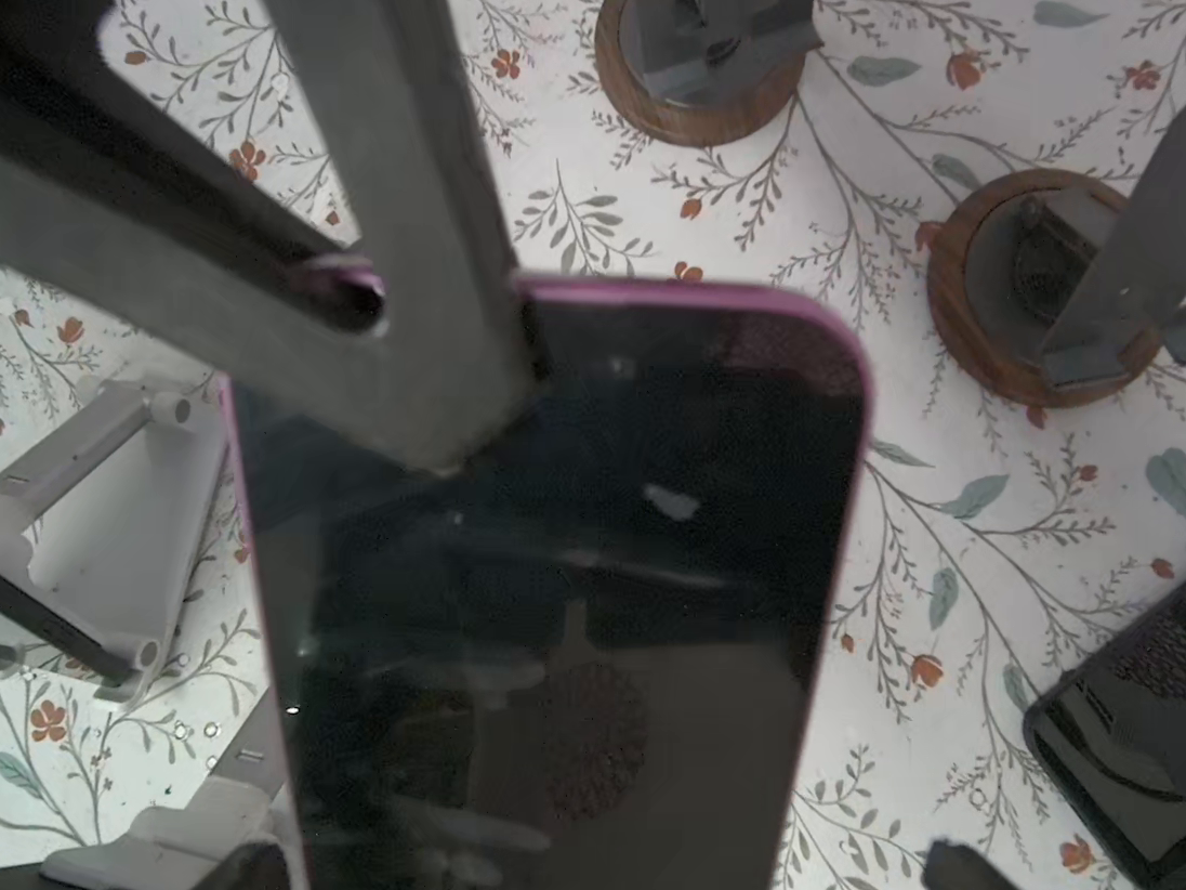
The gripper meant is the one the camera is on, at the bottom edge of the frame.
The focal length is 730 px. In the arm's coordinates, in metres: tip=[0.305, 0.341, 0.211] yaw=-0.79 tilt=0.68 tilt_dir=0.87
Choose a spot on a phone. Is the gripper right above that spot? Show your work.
Phone: pixel (553, 684)
Where the gripper would land: (605, 863)
Offset right in the picture ≈ -0.006 m
Offset up in the picture ≈ 0.024 m
Picture right, in the arm's axes = (cos(yaw), sin(yaw)) = (cos(-0.79), sin(-0.79)) = (0.704, -0.710)
Picture up, in the arm's axes = (-sin(yaw), cos(yaw)) = (0.710, 0.704)
Move = offset right × picture right + offset up × picture up = -0.006 × (0.704, -0.710) + 0.024 × (0.710, 0.704) = (0.013, 0.021) m
New position = tip + move = (0.305, 0.341) + (0.013, 0.021) = (0.318, 0.362) m
Distance to move = √(0.013² + 0.021²) = 0.025 m
Lined up (within 0.02 m)? 0.025 ≥ 0.02, so no
